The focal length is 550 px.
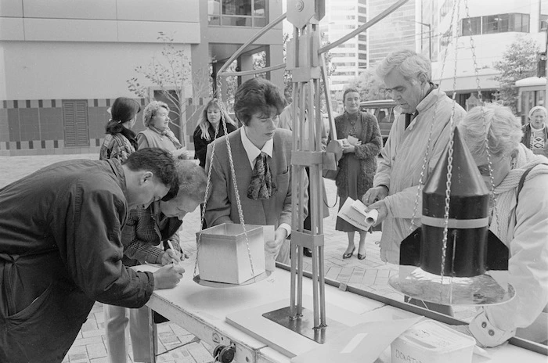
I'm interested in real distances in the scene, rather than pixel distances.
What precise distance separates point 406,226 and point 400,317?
2.52 ft

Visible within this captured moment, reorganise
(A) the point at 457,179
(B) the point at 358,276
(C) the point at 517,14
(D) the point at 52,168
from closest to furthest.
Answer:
(A) the point at 457,179 → (D) the point at 52,168 → (B) the point at 358,276 → (C) the point at 517,14

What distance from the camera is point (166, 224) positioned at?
7.61ft

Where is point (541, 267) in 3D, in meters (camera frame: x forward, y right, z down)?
(1.34, 0.66, 0.21)

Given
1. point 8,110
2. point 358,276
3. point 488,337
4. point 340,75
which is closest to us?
point 488,337

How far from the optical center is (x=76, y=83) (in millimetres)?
14039

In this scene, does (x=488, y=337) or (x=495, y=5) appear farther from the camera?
(x=495, y=5)

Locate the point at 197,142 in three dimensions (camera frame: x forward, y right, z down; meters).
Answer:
(4.86, -0.68, -0.34)

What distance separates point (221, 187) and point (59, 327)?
874 millimetres

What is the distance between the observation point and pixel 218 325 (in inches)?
63.1

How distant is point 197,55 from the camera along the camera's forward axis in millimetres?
15117

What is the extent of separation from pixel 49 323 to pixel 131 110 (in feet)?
9.25

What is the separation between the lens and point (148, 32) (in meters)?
14.4

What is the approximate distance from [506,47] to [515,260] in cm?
2490

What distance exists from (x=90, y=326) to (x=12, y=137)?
12.3m

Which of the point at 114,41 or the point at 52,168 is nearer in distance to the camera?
the point at 52,168

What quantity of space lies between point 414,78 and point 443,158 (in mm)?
1274

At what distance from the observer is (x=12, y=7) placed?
1338 centimetres

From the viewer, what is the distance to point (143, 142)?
4535mm

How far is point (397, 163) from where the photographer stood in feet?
7.73

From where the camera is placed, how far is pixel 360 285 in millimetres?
4172

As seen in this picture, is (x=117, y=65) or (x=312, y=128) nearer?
(x=312, y=128)

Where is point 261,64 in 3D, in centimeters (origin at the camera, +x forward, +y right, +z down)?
(1952, -43, -418)
